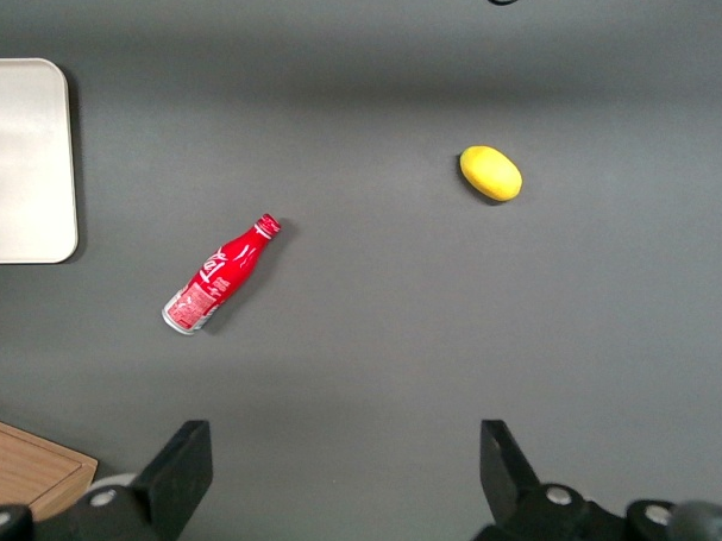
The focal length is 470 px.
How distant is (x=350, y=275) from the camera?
59.3cm

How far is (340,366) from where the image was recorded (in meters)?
0.609

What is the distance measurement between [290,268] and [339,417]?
8.13 inches

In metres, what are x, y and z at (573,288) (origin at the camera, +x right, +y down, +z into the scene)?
(0.269, 0.023, 0.592)

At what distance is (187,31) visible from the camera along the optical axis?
0.563 meters

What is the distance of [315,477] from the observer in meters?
0.631

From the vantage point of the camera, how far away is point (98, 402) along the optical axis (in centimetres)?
61.6

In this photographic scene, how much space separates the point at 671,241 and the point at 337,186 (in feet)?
1.385

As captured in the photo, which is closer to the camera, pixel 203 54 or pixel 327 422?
pixel 203 54

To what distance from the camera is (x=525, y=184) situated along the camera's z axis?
0.578 meters

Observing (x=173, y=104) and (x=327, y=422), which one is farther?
(x=327, y=422)

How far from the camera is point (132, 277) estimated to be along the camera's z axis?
0.596 metres

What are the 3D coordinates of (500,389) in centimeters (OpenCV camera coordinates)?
(18.1, 15.5, 61.1)

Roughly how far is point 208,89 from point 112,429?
446 mm

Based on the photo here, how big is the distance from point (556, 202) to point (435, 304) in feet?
0.639

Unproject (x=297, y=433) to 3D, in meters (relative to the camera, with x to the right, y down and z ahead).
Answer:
(-0.082, 0.214, 0.623)

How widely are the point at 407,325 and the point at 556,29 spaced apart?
0.400 metres

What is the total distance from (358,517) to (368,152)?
480 millimetres

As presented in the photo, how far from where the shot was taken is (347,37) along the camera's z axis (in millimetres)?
562

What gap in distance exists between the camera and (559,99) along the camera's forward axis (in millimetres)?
567

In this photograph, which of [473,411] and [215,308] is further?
[473,411]
